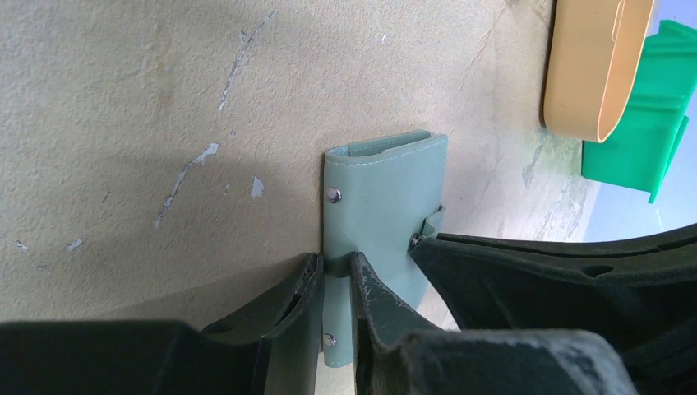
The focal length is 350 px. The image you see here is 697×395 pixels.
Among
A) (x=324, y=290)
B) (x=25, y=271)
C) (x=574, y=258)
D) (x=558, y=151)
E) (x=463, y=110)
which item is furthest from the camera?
(x=558, y=151)

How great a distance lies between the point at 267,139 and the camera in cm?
12.1

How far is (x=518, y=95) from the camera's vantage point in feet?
0.832

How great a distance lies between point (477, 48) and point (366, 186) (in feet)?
0.385

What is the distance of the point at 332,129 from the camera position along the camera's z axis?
0.140 meters

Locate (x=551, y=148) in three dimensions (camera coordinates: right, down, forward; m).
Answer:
(0.192, -0.051, 0.340)

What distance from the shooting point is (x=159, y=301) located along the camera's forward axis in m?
0.110

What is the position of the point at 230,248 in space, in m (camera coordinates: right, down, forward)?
(-0.043, 0.016, 0.123)

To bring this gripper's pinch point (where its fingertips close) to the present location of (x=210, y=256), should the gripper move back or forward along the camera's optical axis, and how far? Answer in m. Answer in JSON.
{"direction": "back", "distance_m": 0.030}

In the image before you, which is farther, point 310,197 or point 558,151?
point 558,151

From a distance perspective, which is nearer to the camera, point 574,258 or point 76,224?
point 76,224

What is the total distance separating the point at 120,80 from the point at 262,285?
0.084 meters

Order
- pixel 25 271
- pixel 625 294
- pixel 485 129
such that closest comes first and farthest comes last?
1. pixel 25 271
2. pixel 625 294
3. pixel 485 129

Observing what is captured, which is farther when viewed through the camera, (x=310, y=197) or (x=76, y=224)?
(x=310, y=197)

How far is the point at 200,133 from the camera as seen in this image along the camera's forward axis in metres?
0.105

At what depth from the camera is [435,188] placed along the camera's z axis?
18.2cm

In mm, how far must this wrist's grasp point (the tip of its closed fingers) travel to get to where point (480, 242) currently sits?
67

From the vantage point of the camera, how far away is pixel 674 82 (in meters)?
0.360

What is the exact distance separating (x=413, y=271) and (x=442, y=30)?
0.123 metres

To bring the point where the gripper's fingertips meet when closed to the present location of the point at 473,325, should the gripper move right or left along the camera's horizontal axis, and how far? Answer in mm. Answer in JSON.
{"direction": "right", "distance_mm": 62}

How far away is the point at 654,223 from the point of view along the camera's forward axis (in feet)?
1.756

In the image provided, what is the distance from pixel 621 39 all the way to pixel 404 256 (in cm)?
29.5

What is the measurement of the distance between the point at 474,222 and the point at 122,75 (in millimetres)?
231

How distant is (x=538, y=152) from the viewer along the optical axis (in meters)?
0.318

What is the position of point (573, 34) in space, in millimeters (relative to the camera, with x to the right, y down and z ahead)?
(155, -117, 246)

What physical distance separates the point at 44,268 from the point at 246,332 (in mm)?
61

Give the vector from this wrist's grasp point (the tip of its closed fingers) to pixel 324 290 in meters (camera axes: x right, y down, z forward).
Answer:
(-0.005, 0.013, 0.003)
